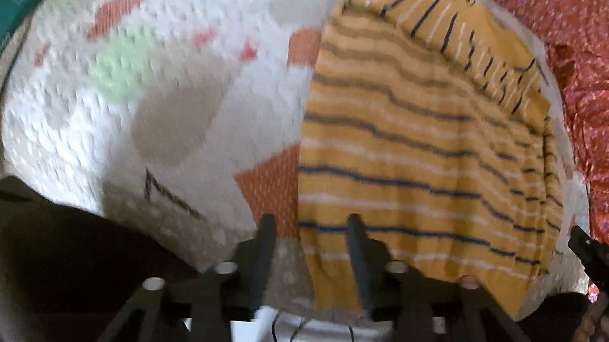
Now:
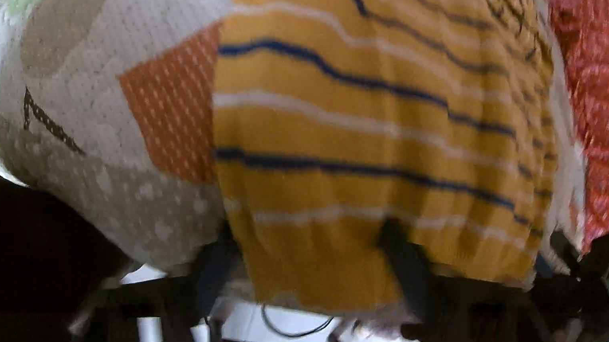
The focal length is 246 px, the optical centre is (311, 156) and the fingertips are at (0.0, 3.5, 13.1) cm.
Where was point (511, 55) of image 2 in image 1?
[491, 126]
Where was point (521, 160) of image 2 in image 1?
[499, 208]
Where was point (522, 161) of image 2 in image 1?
[500, 209]
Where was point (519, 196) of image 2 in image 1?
[500, 234]
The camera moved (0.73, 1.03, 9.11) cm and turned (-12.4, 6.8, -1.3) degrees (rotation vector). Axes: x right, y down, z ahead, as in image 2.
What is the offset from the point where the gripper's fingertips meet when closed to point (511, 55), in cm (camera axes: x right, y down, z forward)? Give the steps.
Same point in image 1: (491, 126)
Lens distortion: too large to triangulate
Depth ≈ 15.2 cm
Right of the camera ≈ 18.0 cm
Down from the camera ≈ -9.1 cm
Offset = (right, down, depth) − fingertips = (18.0, -9.1, 15.2) − (0.0, 3.5, 13.1) = (18.0, -12.6, 2.1) cm
Is that point where the fingertips would close? no
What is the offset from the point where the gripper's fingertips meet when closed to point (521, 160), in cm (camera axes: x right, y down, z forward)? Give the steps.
Same point in image 1: (499, 208)
Lens distortion: too large to triangulate
Depth ≈ 13.7 cm
Right of the camera ≈ 16.2 cm
Down from the camera ≈ 0.3 cm
Offset = (right, down, depth) − fingertips = (16.2, 0.3, 13.7) − (0.0, 3.5, 13.1) = (16.2, -3.2, 0.6) cm
Is that point where the fingertips would close? no
